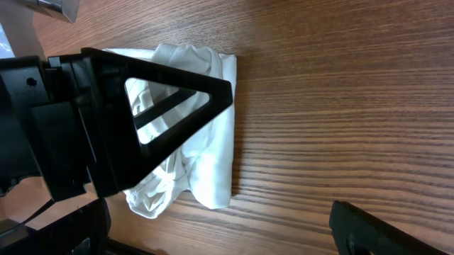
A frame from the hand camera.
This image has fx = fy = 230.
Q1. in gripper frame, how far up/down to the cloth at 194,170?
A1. 0.080 m down

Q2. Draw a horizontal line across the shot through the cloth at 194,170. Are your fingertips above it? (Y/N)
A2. N

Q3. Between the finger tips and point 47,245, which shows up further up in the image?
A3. the finger tips

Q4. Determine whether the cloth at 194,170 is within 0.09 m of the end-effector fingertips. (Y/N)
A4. N

